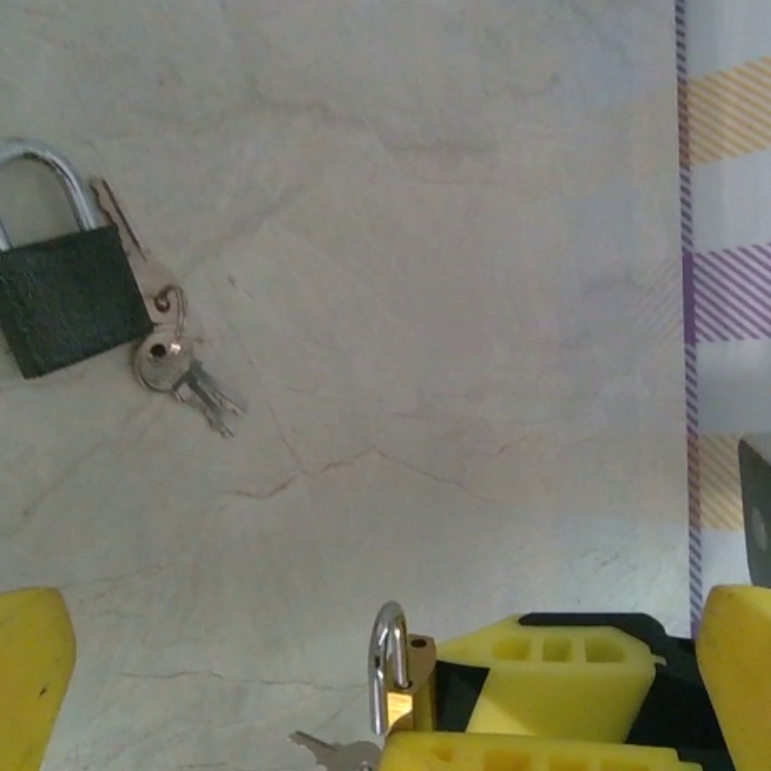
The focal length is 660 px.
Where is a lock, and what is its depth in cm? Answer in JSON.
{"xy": [66, 298], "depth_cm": 14.6}
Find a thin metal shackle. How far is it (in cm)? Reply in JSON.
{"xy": [4, 151], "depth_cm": 14.8}
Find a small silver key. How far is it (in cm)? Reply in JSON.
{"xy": [166, 365], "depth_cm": 17.7}
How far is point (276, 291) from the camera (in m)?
0.211
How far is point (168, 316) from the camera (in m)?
0.178
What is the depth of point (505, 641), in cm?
17.9
